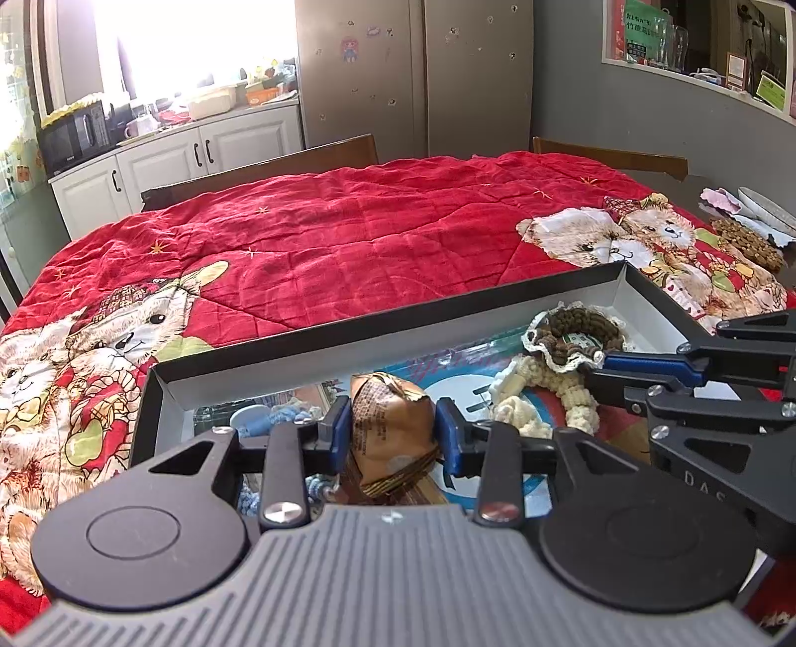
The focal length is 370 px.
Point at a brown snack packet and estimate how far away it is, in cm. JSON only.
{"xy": [393, 412], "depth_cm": 13.1}
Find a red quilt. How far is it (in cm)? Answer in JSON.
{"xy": [291, 252], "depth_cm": 32.9}
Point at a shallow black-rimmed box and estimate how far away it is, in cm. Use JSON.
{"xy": [299, 358], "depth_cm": 19.4}
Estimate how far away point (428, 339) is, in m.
0.21
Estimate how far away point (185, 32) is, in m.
1.31
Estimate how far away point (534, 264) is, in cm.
31.0
